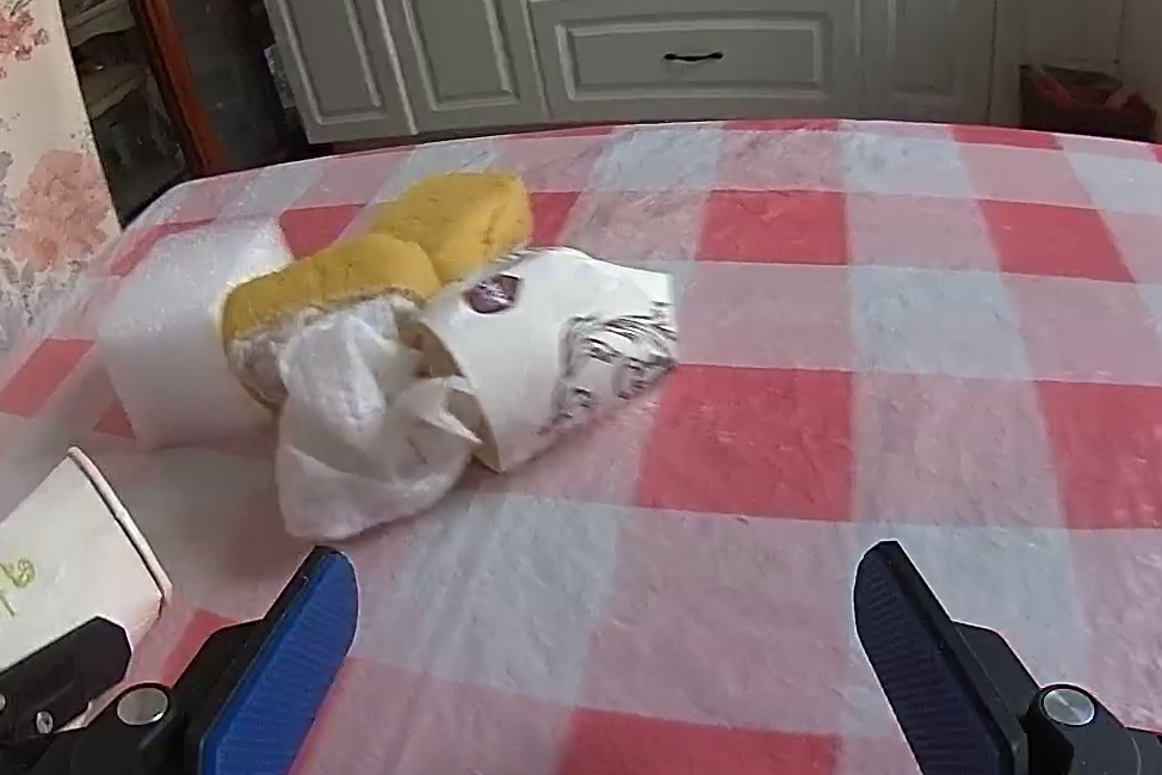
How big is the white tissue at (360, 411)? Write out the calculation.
True size ≈ 5.4 cm
Opposite edges: (331, 313), (392, 520)
Apparent size = √((392 − 331)² + (520 − 313)²) = 216 px
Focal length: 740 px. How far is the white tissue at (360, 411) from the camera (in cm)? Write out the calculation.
Depth = focal length × true size / apparent size = 740 × 5.4 / 216 = 18.5 cm
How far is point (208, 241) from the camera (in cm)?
24.1
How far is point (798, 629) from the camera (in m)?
0.155
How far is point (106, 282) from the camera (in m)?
0.357
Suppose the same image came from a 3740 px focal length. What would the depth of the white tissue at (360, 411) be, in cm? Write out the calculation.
Depth = focal length × true size / apparent size = 3740 × 5.4 / 216 = 93.5 cm
